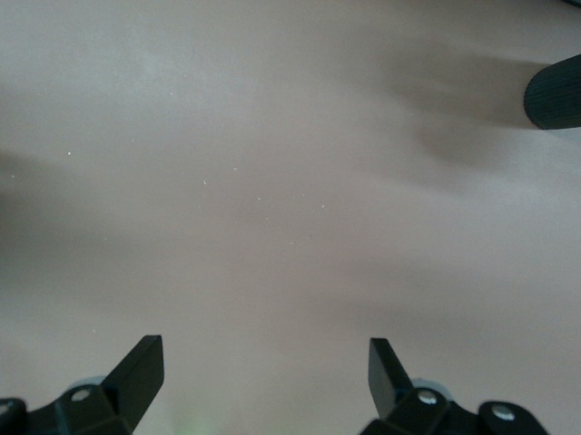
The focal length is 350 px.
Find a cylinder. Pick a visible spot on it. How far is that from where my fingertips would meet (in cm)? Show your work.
Where the fingertips would meet: pixel (269, 346), depth ≈ 16.4 cm
Cylinder: pixel (556, 91), depth ≈ 45.1 cm
Forward = object depth - fingertip depth = 45.1 - 16.4 = 28.7 cm
Right of the fingertips ≈ 35.2 cm
Down from the fingertips ≈ -22.6 cm
Total distance = √(forward² + right² + down²) = √(28.7² + 35.2² + (-22.6)²) = 50.7 cm
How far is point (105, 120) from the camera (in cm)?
54.2
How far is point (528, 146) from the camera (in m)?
0.543
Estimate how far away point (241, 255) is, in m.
0.580
